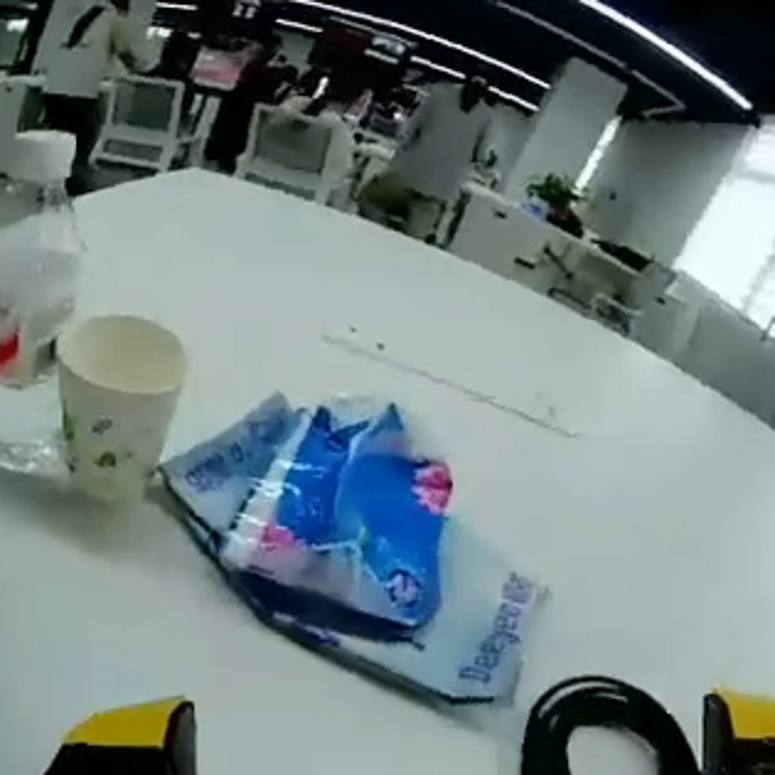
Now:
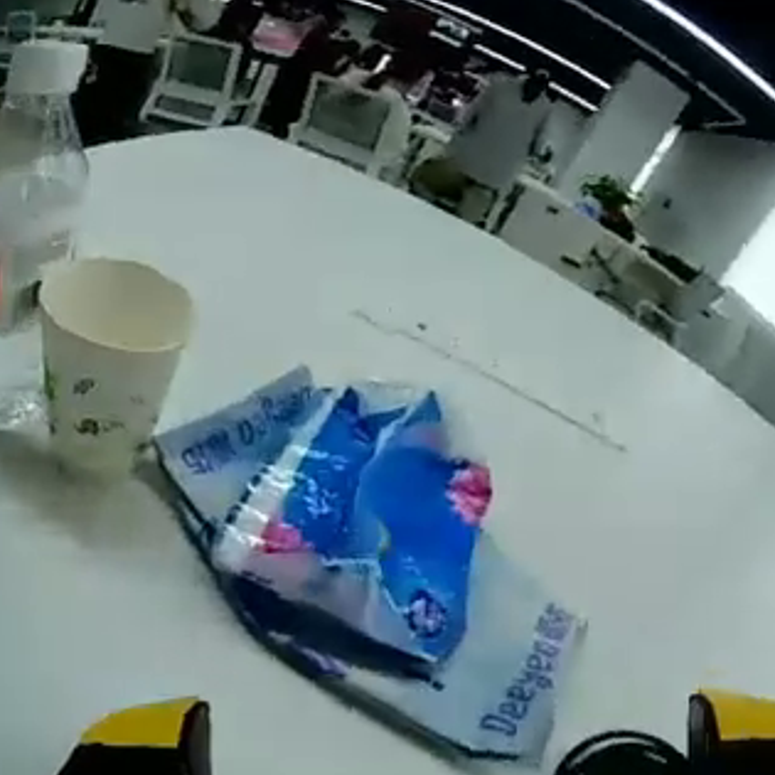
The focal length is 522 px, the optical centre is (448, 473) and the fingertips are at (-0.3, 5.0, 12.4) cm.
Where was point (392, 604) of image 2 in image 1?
[375, 579]
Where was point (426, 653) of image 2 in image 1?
[406, 619]
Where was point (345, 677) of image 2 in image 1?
[340, 645]
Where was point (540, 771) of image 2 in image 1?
[513, 710]
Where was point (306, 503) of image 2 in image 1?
[294, 507]
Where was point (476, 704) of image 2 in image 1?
[454, 659]
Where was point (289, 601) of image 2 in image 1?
[288, 587]
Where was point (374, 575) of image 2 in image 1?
[356, 556]
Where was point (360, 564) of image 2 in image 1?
[344, 547]
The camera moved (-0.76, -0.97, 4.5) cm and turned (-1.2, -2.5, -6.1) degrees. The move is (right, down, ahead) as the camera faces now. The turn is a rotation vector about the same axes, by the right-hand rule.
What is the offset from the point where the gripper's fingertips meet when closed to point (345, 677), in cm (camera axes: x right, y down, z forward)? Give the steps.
Match in image 1: (340, 645)
Lens distortion: too large to triangulate
Depth by eye ≈ 18.9 cm
Right of the camera ≈ -4.0 cm
Down from the camera ≈ 7.9 cm
From the fingertips = (right, down, depth) − fingertips = (-4.0, 7.9, 18.9) − (-0.3, 5.0, 12.4) = (-3.7, 2.9, 6.5) cm
Would the fingertips close on that exact spot? no
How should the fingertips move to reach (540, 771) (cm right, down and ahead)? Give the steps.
Match in image 1: (513, 710)
Lens distortion: too large to triangulate
Depth by eye ≈ 20.6 cm
Right of the camera ≈ 4.1 cm
Down from the camera ≈ 13.5 cm
From the fingertips = (right, down, depth) − fingertips = (4.1, 13.5, 20.6) − (-0.3, 5.0, 12.4) = (4.4, 8.5, 8.2) cm
Would the fingertips close on that exact spot? no
